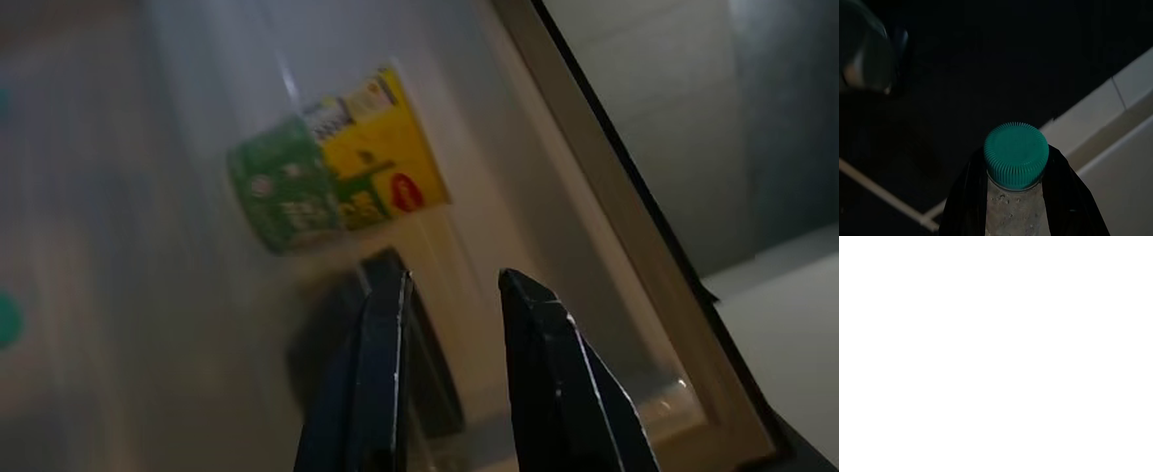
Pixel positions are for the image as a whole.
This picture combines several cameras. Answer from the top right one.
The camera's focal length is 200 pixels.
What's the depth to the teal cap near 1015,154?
~0.083 m
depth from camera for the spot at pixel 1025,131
~0.092 m
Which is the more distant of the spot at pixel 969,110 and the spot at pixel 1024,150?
the spot at pixel 969,110
